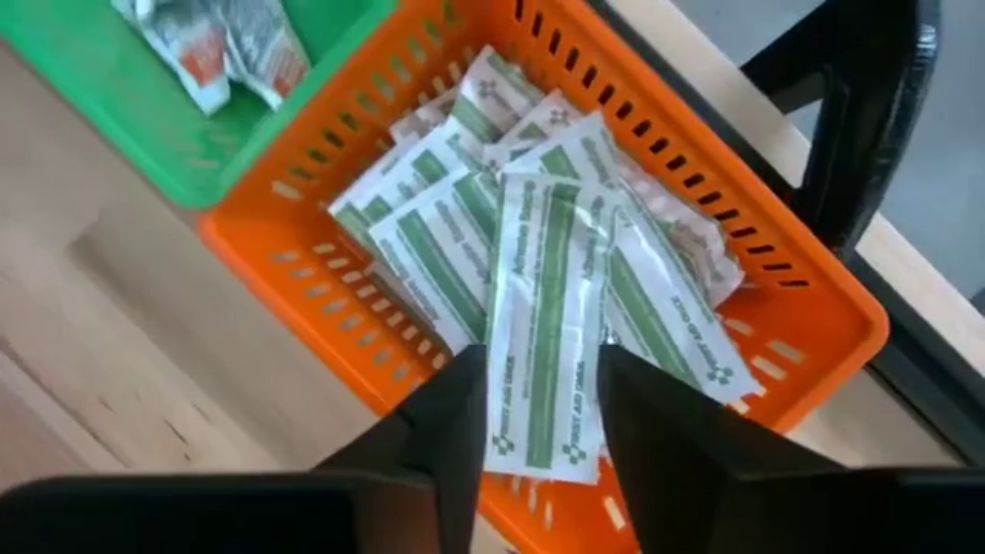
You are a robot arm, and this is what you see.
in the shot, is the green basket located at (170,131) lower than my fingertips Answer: No.
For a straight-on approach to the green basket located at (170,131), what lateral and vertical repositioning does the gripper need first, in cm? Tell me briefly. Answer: 10.8 centimeters left and 4.5 centimeters up should do it.
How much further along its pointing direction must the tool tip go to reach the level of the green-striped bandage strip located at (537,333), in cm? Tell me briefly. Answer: Approx. 2.9 centimeters.
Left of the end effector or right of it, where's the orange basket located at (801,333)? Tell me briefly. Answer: I'm going with right.
